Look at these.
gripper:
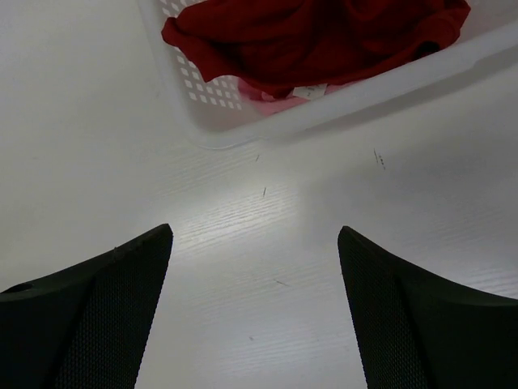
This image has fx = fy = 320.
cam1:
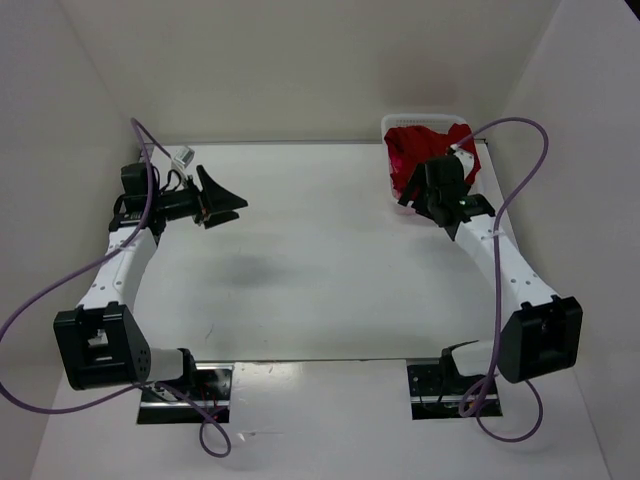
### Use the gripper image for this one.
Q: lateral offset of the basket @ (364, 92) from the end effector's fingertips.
Right by 0.070 m

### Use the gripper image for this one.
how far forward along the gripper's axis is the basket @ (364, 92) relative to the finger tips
Roughly 0.103 m

